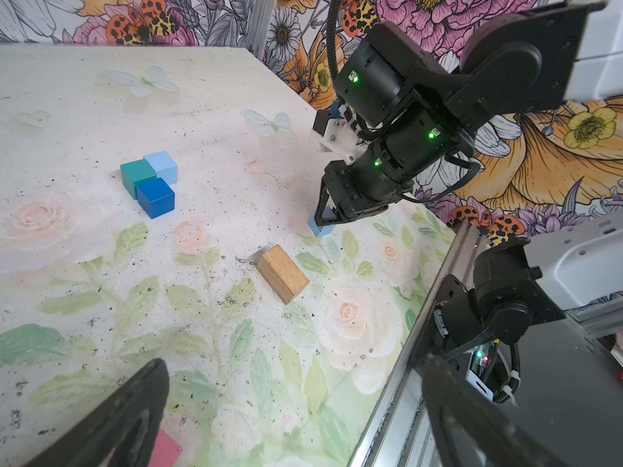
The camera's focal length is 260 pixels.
<question>distance from camera to point (34, 137)?</question>
<answer>31 centimeters</answer>
<question>distance from camera to point (3, 210)?</question>
<answer>25 centimeters</answer>
<question>distance from camera to point (505, 448)?</question>
<answer>6 centimeters</answer>
<question>distance from camera to point (386, 69)?</question>
<answer>23 centimeters</answer>
<question>distance from camera to point (439, 397)?</question>
<answer>9 centimeters</answer>
<question>distance from camera to point (532, 122)?</question>
<answer>50 centimeters</answer>
<question>From the camera's point of view, is point (433, 53) more than 110 centimeters away?</question>
<answer>no</answer>
<question>how far is point (433, 53) from point (532, 122) in real life</question>
<answer>22 centimeters</answer>
